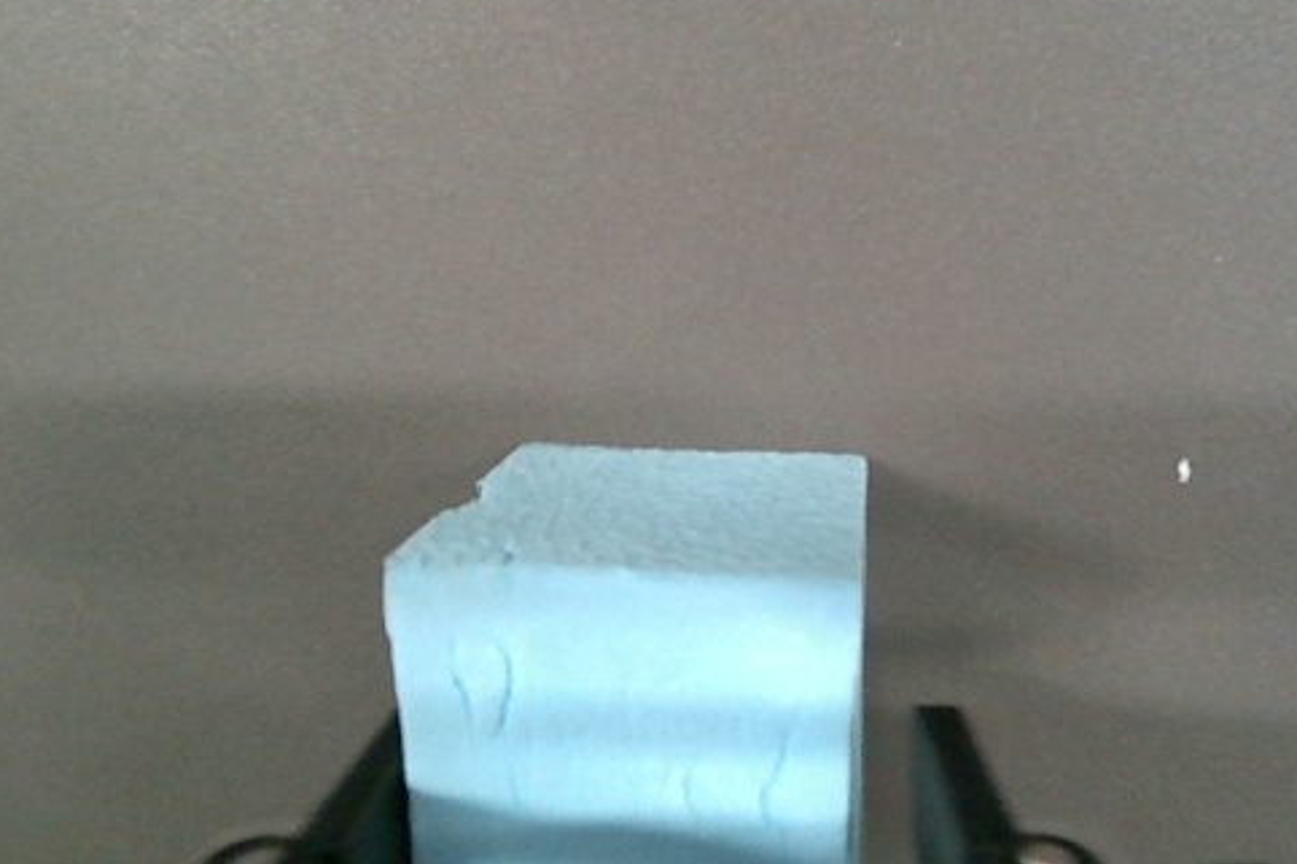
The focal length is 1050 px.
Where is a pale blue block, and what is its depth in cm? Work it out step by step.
Location: (625, 633)
Edge pixels: (404, 736), (856, 743)
Apparent size = sqrt((856 - 404)^2 + (743 - 736)^2) = 452 px
Real size: about 5.4 cm
Depth = focal length * real size / apparent size = 1050 * 5.4 / 452 = 12.5 cm
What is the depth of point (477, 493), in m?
0.182
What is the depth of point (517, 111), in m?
0.168
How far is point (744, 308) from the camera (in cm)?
17.1
